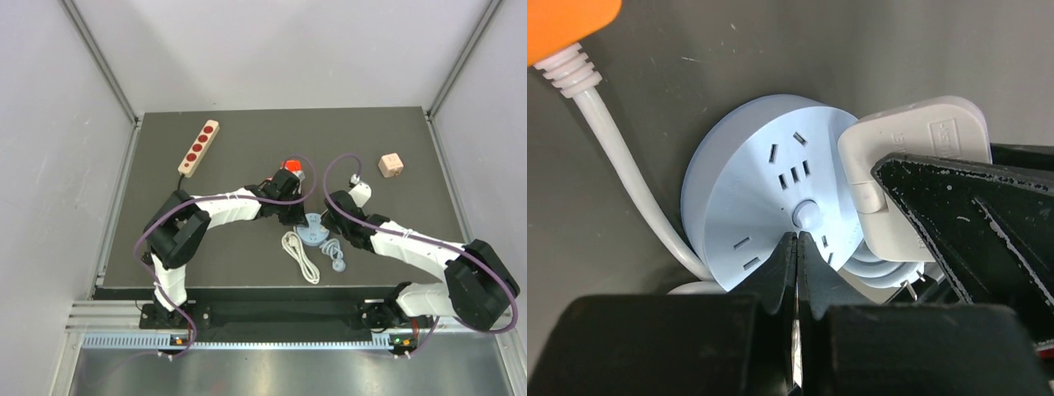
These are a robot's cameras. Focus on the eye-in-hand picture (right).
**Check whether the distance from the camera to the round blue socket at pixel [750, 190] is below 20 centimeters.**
Yes.

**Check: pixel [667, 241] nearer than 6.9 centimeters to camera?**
No.

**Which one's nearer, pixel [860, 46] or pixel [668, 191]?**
Pixel [668, 191].

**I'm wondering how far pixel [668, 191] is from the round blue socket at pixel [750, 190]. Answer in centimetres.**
Roughly 4 centimeters.

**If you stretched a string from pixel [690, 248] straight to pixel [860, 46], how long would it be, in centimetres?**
Roughly 13 centimeters.

